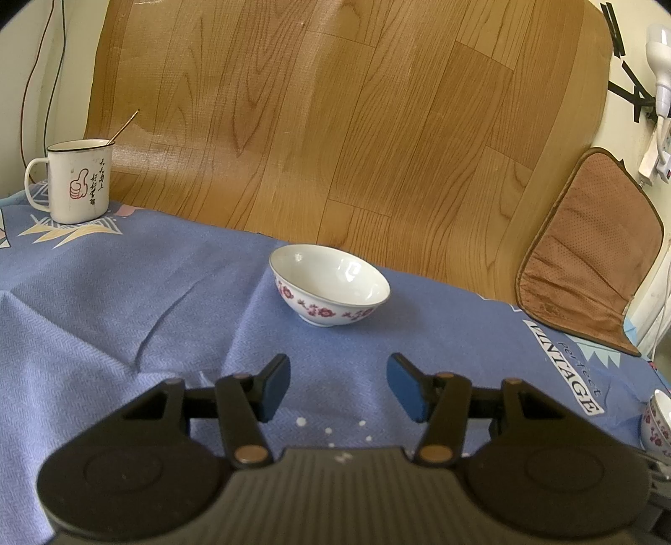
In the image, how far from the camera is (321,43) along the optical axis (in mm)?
291

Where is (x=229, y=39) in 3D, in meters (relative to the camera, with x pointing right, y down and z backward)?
(-0.143, -0.311, -0.278)

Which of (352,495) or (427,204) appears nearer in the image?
(352,495)

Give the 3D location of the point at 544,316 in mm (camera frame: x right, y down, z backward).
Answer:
(297, 42, -391)

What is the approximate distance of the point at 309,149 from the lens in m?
0.36

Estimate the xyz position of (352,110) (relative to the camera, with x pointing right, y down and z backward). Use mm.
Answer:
(12, -218, -339)

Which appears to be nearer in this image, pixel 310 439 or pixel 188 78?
pixel 310 439

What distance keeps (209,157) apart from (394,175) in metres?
0.24

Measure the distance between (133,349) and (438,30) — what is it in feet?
1.47

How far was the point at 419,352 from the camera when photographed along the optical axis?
24.0 centimetres

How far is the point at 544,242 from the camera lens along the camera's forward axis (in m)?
0.41

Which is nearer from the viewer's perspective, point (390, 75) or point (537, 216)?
point (390, 75)

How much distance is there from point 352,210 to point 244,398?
0.34m

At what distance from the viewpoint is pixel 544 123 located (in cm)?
32.7

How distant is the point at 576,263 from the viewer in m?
0.43

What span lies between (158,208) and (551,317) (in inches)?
22.45

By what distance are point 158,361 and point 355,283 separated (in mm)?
163

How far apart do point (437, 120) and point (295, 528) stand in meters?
0.41

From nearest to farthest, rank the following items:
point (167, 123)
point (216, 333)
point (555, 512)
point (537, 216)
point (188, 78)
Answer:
point (555, 512)
point (216, 333)
point (188, 78)
point (167, 123)
point (537, 216)

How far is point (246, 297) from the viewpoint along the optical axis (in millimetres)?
237

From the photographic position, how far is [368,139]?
0.36 metres

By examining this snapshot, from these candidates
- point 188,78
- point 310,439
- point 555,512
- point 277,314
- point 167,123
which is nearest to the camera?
point 555,512

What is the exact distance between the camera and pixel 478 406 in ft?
0.29
